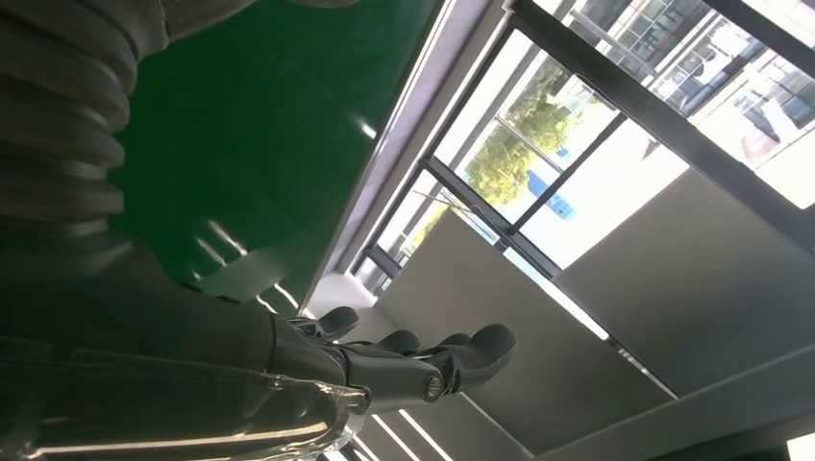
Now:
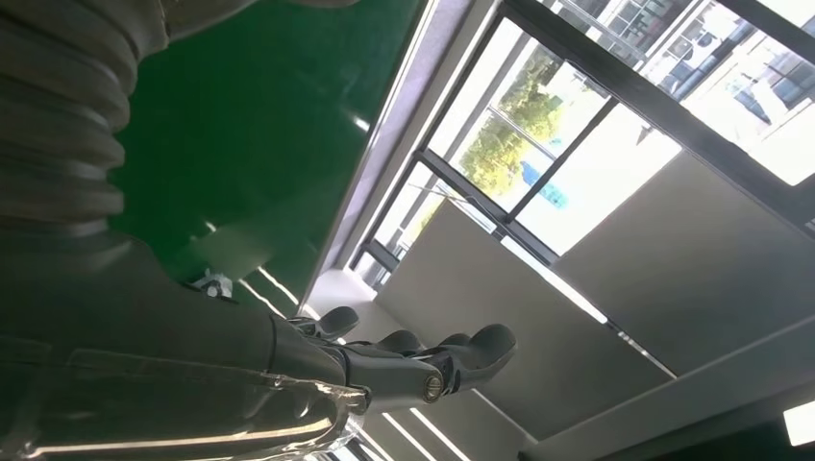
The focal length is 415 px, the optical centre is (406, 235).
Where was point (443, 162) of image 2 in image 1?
[448, 171]
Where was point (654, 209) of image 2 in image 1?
[660, 225]
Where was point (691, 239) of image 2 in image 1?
[696, 257]
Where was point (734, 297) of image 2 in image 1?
[739, 317]
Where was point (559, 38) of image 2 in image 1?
[569, 51]
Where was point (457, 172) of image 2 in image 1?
[462, 181]
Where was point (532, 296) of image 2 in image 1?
[534, 308]
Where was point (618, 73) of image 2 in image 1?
[627, 87]
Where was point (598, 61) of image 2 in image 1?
[607, 75]
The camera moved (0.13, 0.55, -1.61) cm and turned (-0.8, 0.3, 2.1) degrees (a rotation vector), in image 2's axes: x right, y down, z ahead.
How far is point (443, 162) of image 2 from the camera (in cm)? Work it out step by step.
Match in image 1: (448, 171)
Lens distortion: small
Without the rotation = (448, 171) rotated by (0.8, -0.3, -2.1) degrees = (443, 164)
Parallax in y = 164 − 162 = 2 px, too small to triangulate
Estimated depth ≈ 320.6 cm
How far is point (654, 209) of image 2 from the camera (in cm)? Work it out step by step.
Match in image 1: (660, 225)
Lens distortion: small
Without the rotation = (660, 225) rotated by (0.8, -0.3, -2.1) degrees = (657, 210)
Parallax in x = 657 − 654 = 3 px, too small to triangulate
Estimated depth ≈ 236.3 cm
